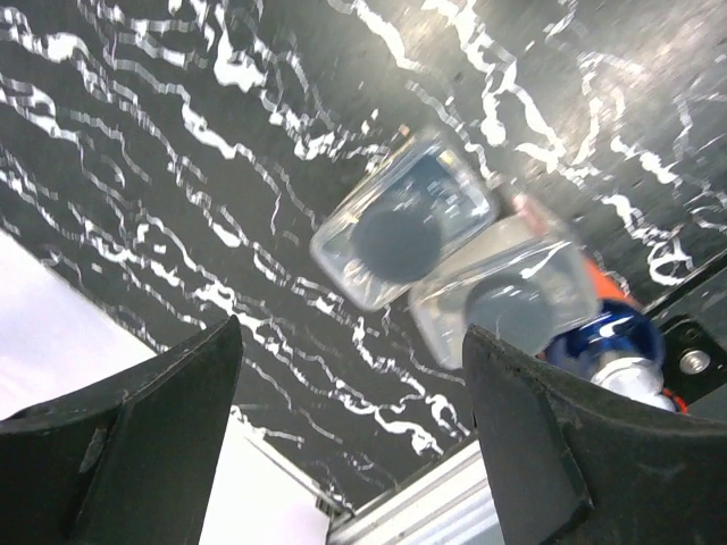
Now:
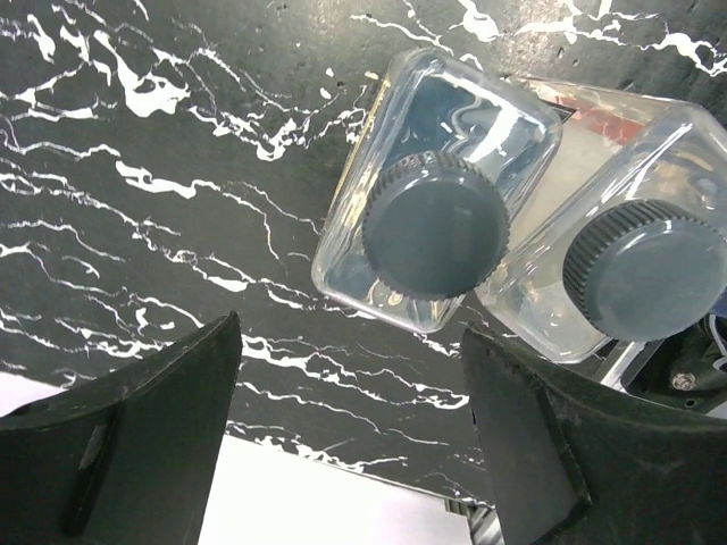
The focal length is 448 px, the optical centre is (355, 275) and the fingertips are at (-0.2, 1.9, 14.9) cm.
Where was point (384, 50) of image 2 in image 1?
[421, 115]
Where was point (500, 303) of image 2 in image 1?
[421, 310]
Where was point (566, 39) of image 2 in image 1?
[546, 168]
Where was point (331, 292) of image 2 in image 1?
[321, 257]
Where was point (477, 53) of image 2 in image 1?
[484, 148]
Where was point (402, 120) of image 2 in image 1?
[407, 170]
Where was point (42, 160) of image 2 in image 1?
[126, 76]
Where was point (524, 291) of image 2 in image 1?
[439, 306]
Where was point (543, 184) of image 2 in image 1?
[478, 247]
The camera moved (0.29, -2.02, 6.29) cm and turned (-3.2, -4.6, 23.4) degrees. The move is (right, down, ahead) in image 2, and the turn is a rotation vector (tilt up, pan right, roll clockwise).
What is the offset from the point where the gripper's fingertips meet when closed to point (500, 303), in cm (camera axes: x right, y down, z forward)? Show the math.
Same point in image 1: (421, 310)
Lens distortion: small
Without the rotation = (421, 310) rotated by (3.2, 4.6, -23.4) degrees = (461, 249)
Shift in y = 249 - 303 = -54 px
Pixels from centre = 249 - 275 = -26 px
Depth = (focal length * move down - pixels from centre * move ahead) / shift = (448 * (-2.02) - (-26) * 6.29) / (-54) = (-904.96 - (-163.54)) / (-54) = -741.42 / (-54) = 13.7 cm
Right of the camera = (x - centre x) * depth / focal length = (500 - 355) * 13.7 / 448 = 4.4 cm
Down from the camera = (y - centre y) * depth / focal length = (303 - 275) * 13.7 / 448 = 0.9 cm
Offset = (right, down, depth) - fingertips = (4.4, 0.9, 13.7) - (-0.2, 1.9, 14.9) = (4.6, -1.0, -1.2) cm
Between the fingers? maybe
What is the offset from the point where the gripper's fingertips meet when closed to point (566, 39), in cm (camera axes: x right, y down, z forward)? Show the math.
Same point in image 1: (546, 168)
Lens distortion: small
Without the rotation = (546, 168) rotated by (3.2, 4.6, -23.4) degrees = (526, 59)
Shift in x = 526 - 566 = -40 px
Pixels from centre = 526 - 355 = 171 px
Depth = (focal length * move right - pixels from centre * move ahead) / shift = (448 * 0.29 - 171 * 6.29) / (-40) = (129.92 - 1075.59) / (-40) = -945.67 / (-40) = 23.6 cm
Right of the camera ≈ 11.3 cm
Down from the camera ≈ -12.7 cm
Offset = (right, down, depth) - fingertips = (11.3, -12.7, 23.6) - (-0.2, 1.9, 14.9) = (11.5, -14.6, 8.7) cm
Between the fingers? no
